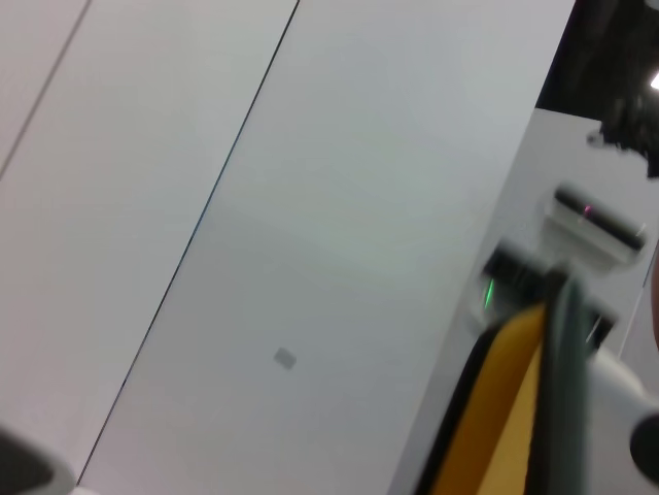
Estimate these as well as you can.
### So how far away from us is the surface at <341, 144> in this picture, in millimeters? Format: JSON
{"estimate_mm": 927}

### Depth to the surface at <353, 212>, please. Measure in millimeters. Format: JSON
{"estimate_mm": 912}

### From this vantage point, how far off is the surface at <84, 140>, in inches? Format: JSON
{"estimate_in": 24.4}

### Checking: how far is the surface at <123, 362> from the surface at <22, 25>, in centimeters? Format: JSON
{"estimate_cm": 50.1}

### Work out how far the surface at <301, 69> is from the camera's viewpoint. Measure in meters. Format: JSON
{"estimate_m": 0.941}

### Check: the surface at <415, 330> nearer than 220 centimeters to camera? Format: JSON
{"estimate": true}

